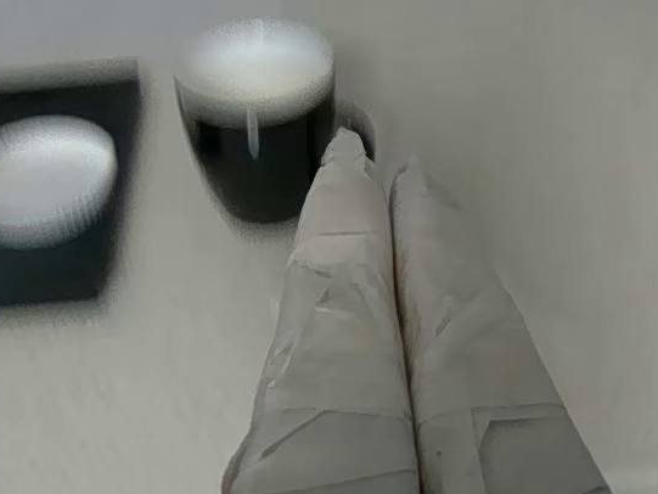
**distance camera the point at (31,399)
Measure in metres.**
Somewhere near 0.373m.

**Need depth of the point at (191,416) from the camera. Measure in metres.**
Maybe 0.365m.

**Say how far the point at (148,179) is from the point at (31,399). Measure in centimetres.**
It comes to 16.7cm.

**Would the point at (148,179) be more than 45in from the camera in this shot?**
Nope

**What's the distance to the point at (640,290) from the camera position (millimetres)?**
412mm or so.

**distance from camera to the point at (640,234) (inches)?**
It's 17.4in away.

